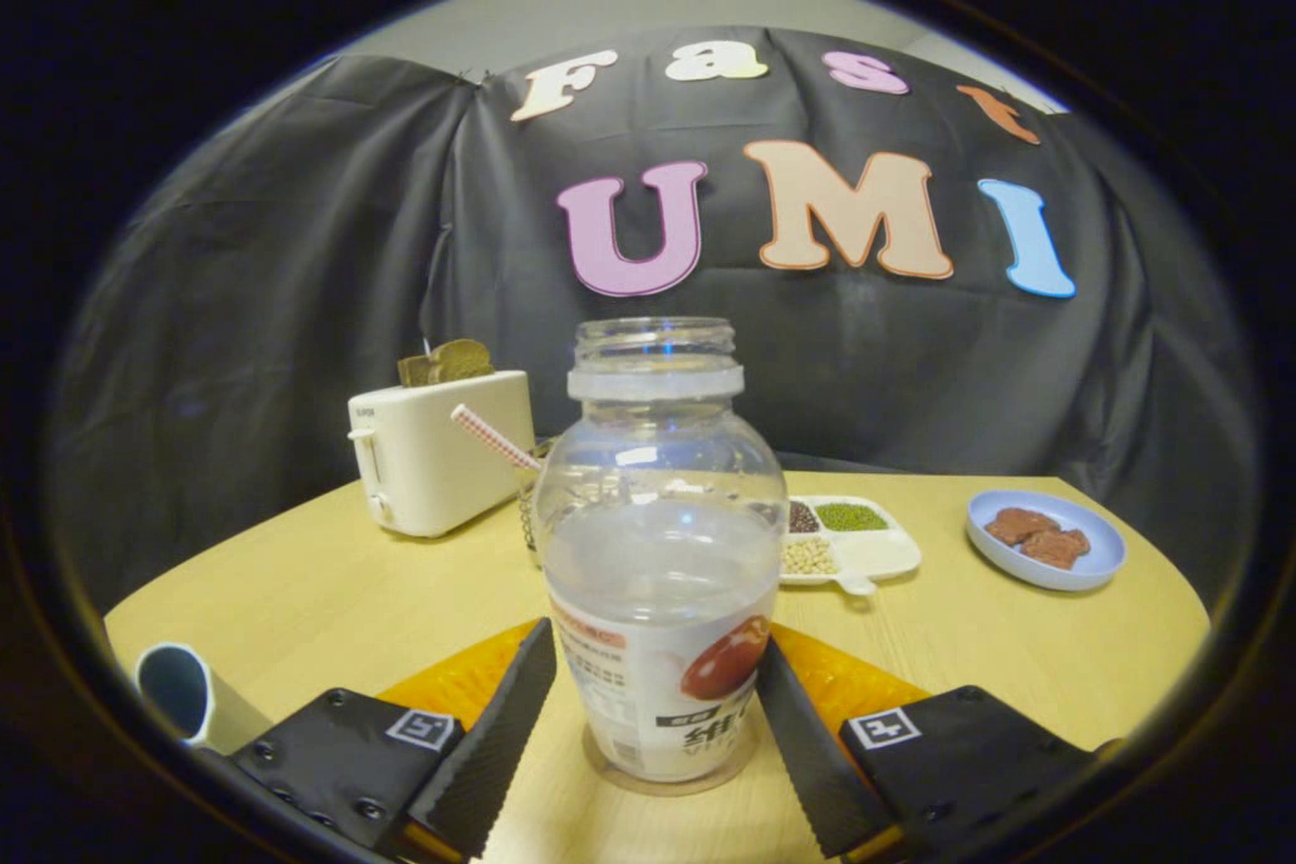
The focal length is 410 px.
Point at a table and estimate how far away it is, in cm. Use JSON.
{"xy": [354, 603], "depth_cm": 24.3}
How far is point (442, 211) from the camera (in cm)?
69.9
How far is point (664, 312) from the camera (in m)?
0.660
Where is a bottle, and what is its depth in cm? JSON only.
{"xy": [659, 553], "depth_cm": 8.2}
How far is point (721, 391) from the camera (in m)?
0.087
